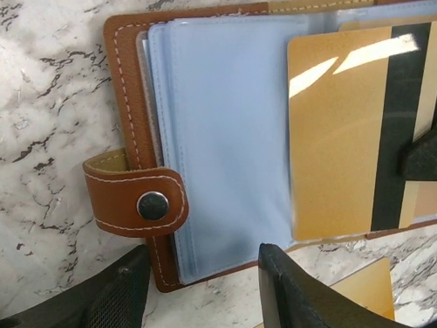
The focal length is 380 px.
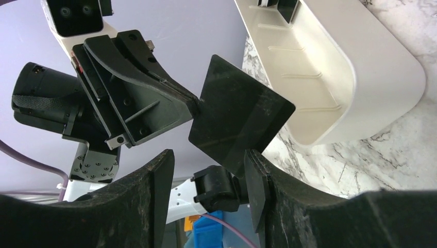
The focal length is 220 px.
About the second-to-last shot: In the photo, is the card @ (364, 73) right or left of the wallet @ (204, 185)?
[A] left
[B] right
[B] right
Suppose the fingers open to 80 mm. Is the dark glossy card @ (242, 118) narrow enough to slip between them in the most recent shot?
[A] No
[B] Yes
[B] Yes
